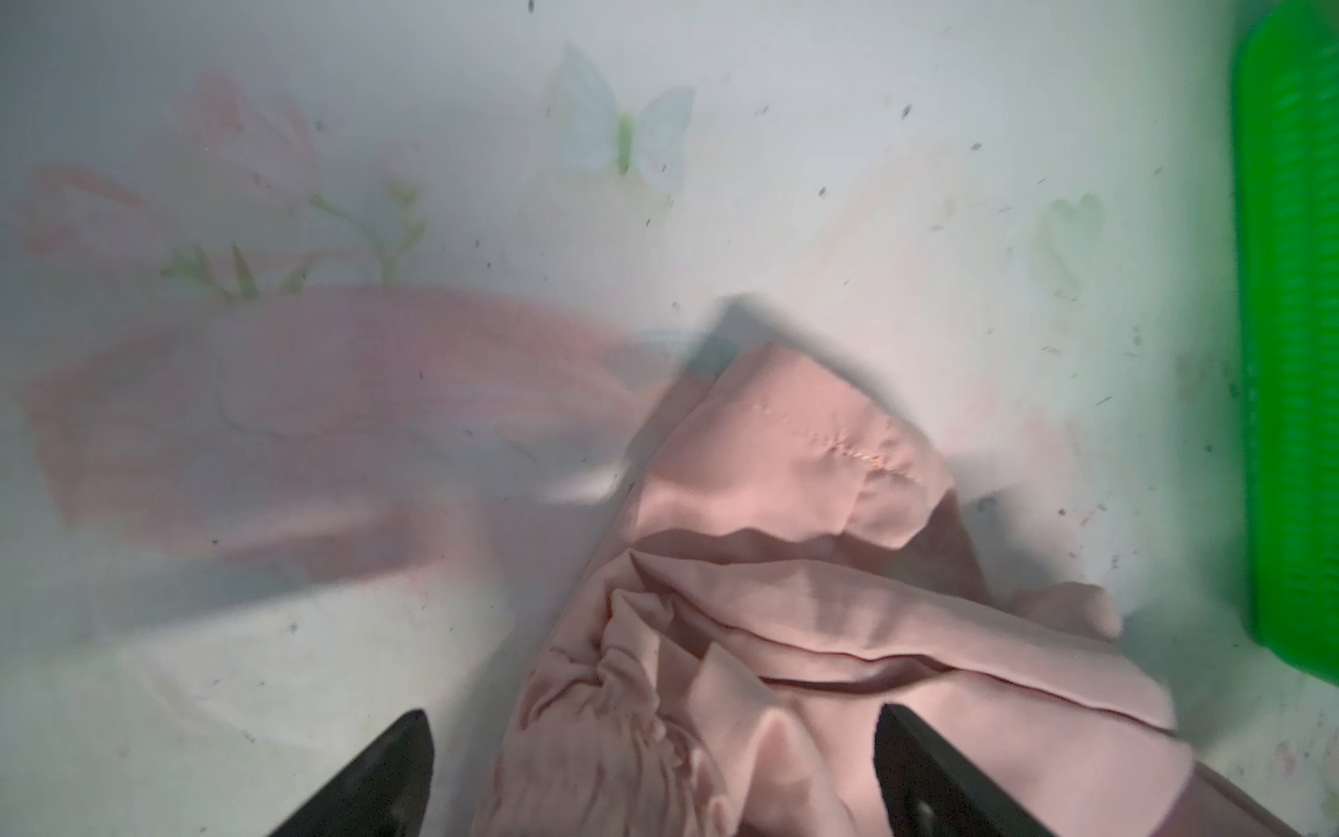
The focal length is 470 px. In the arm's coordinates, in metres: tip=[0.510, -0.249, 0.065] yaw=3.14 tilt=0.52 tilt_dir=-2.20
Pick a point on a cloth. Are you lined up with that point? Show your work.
Cloth: pixel (778, 602)
Spot straight below the gripper: (604, 641)
Error right in the image ≈ 0.048 m
Error up in the image ≈ 0.008 m
Image right, in the arm's axes = (cos(yaw), sin(yaw)) = (cos(3.14), sin(3.14)) = (-1.000, 0.002)
Image up, in the arm's axes = (-sin(yaw), cos(yaw)) = (-0.002, -1.000)
Move = error right · image right + error up · image up = 0.048 · (-1.000, 0.002) + 0.008 · (-0.002, -1.000) = (-0.048, -0.008) m
Target = tip + move = (0.510, -0.249) + (-0.048, -0.008) = (0.462, -0.257) m
Distance to move = √((-0.048)² + (-0.008)²) = 0.049 m
Lined up (within 0.02 m)? 0.049 ≥ 0.02, so no
